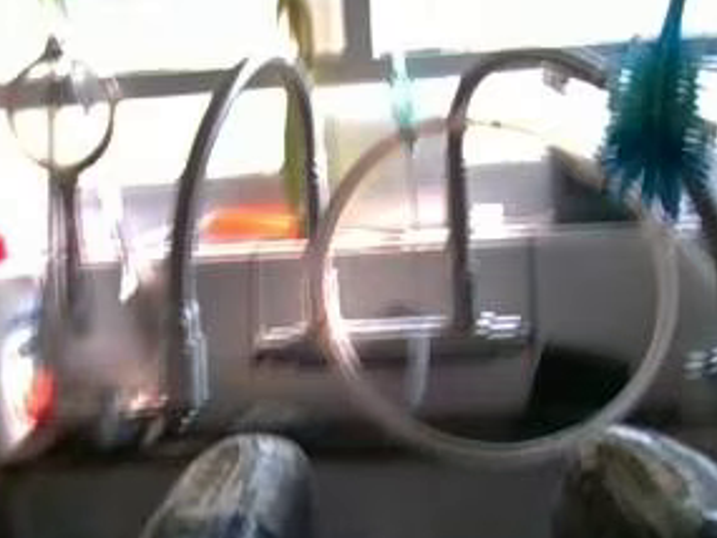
**Question:** depth of the point at (154, 411)
In cm, please.
**Answer:** approx. 67.1cm

**Question:** hey which is further back, the point at (189, 307) or the point at (71, 124)
**Answer:** the point at (71, 124)

**Question:** Which sits further from the lens, the point at (255, 398) or the point at (207, 157)?
**Answer:** the point at (255, 398)

